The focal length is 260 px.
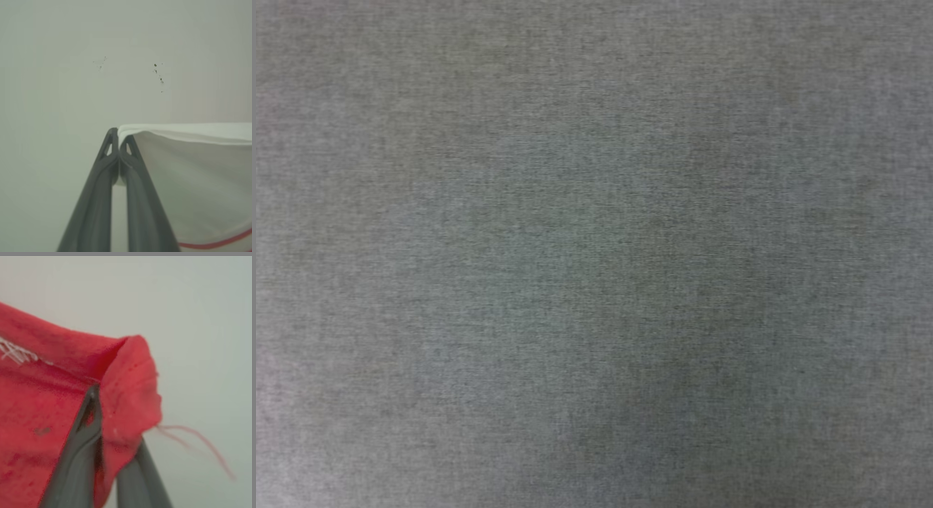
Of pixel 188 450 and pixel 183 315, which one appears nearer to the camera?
pixel 183 315

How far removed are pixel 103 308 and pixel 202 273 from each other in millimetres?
87

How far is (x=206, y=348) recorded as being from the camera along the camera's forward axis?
0.769 feet

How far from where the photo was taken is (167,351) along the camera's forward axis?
23.7 centimetres

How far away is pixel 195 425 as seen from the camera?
0.258 metres

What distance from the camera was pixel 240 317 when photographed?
22.5cm

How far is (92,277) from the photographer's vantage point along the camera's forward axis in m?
0.219

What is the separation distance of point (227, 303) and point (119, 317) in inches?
3.58

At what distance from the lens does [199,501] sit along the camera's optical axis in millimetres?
286

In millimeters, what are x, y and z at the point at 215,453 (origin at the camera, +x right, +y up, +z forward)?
(89, -71, 267)

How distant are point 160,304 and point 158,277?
2.2 centimetres

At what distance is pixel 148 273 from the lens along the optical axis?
217 mm

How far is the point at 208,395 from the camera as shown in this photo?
0.248 meters

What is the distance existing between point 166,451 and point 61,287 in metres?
0.187

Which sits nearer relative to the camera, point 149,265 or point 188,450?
point 149,265

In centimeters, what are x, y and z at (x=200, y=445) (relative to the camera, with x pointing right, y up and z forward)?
(7.3, -6.3, 26.4)

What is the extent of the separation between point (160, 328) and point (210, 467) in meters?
0.151

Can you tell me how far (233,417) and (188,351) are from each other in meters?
0.078

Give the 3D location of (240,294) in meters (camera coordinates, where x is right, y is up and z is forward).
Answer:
(0.094, 0.072, 0.220)

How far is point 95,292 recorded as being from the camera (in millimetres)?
223
